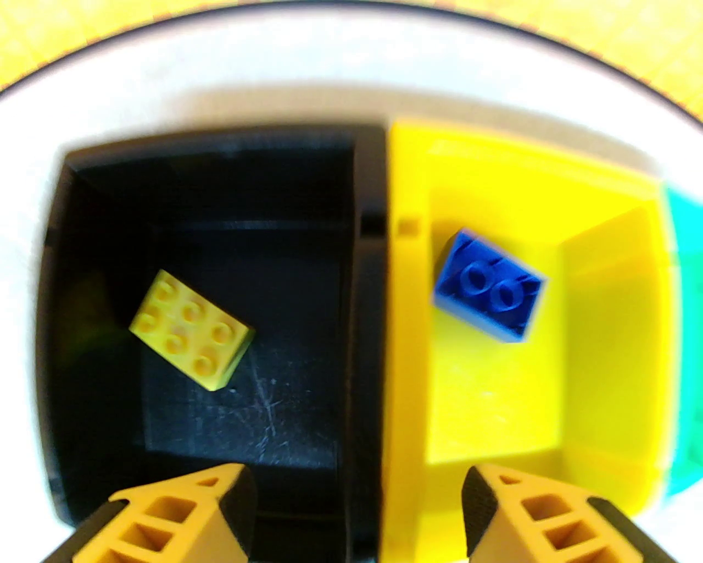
lens-to-spot at pixel (393, 218) distance:
3.9 inches
the spot at pixel (452, 545) distance from viewpoint:
5.0 inches
range to the spot at pixel (146, 164):
4.0 inches
3D distance between the spot at pixel (493, 220) and the spot at pixel (247, 405):
5.5 inches
the spot at pixel (397, 94) to the spot at pixel (452, 545) dist:
9.3 inches
